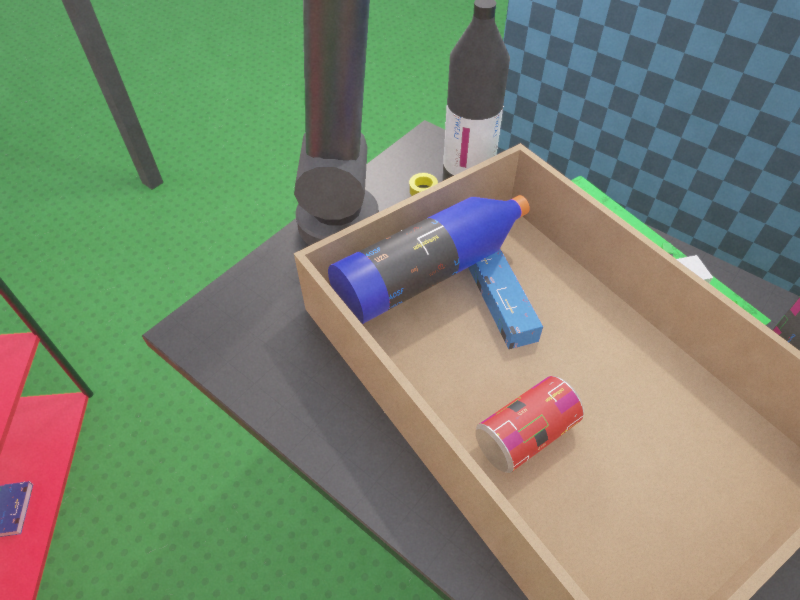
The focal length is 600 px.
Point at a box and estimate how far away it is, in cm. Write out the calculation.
Pixel: (506, 301)
Endpoints: (489, 310), (524, 292)
Apparent size = sqrt((524 - 489)^2 + (310 - 292)^2) = 39 px
True size ≈ 5.6 cm
Distance = focal length * true size / apparent size = 600 * 5.6 / 39 = 86.2 cm
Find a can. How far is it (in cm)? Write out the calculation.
Pixel: (529, 423)
Endpoints: (485, 454), (576, 392)
Apparent size = sqrt((576 - 485)^2 + (454 - 392)^2) = 110 px
True size ≈ 13.1 cm
Distance = focal length * true size / apparent size = 600 * 13.1 / 110 = 71.5 cm
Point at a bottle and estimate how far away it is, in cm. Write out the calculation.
Pixel: (423, 255)
Endpoints: (418, 222), (446, 278)
Apparent size = sqrt((446 - 418)^2 + (278 - 222)^2) = 63 px
True size ≈ 8.5 cm
Distance = focal length * true size / apparent size = 600 * 8.5 / 63 = 81.0 cm
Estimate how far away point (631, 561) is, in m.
0.67
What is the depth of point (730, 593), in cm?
55.2
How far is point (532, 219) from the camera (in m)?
0.99
